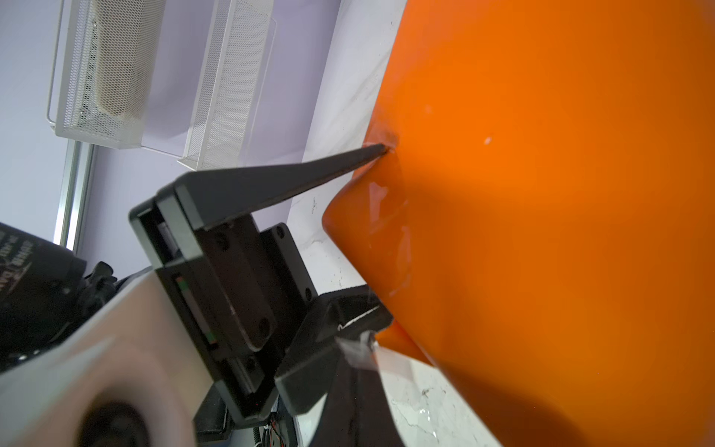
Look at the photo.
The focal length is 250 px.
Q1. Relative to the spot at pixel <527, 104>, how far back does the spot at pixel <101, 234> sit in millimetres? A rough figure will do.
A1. 450

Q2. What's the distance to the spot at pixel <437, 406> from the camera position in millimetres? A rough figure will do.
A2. 153

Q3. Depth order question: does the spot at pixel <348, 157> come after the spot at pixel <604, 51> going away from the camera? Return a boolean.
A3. True

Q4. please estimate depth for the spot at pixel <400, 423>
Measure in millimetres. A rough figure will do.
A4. 175

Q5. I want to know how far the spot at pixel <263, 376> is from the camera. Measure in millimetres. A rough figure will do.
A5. 117

